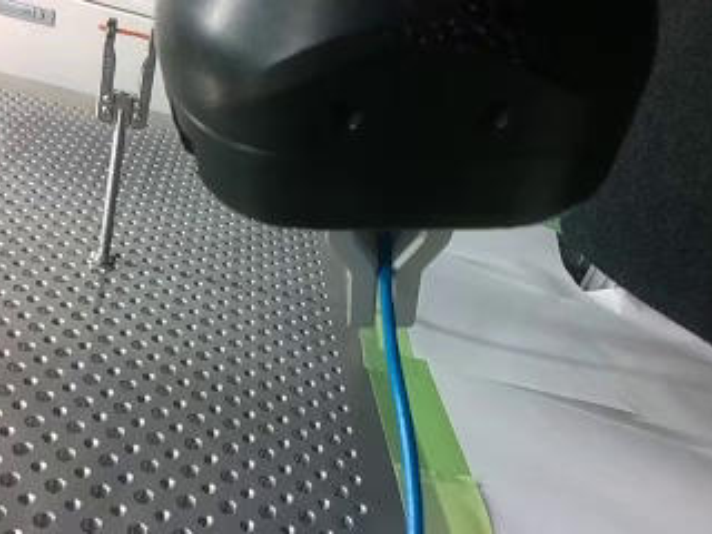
Q: Which of the two, the spot at pixel (633, 457) or the spot at pixel (708, 321), is further from the camera? Reply in plain English.
A: The spot at pixel (708, 321) sits farther back.
Q: How distant is the spot at pixel (633, 457) from the spot at pixel (688, 25)? Reply in plain English.
A: Somewhere around 511 mm.
Q: What's the distance from my viewpoint to the spot at pixel (283, 377)? Reply in plain English.
A: Close to 431 mm.
Q: Does the spot at pixel (637, 232) sit beyond the 2000 mm mark from the camera?
A: Nope.
Q: Depth check: is the spot at pixel (670, 414) in front of the spot at pixel (688, 25) from the camera's point of view?
A: Yep.
